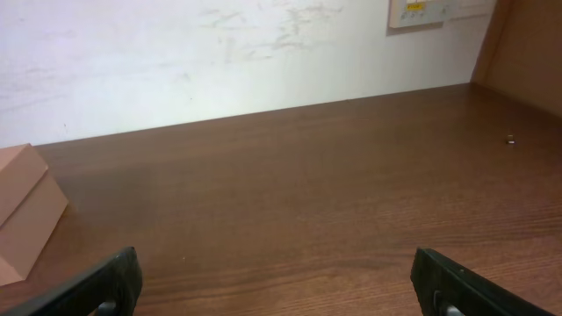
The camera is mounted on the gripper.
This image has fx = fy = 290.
1. Which side of the fingers is the container at x=25, y=211 on, and how far over? Reply in plain English.
Roughly 0.295 meters to the left for the container at x=25, y=211.
2. From the tips of the fingers, how far forward along the approach axis is the container at x=25, y=211? Reply in plain English.
0.197 meters or so.
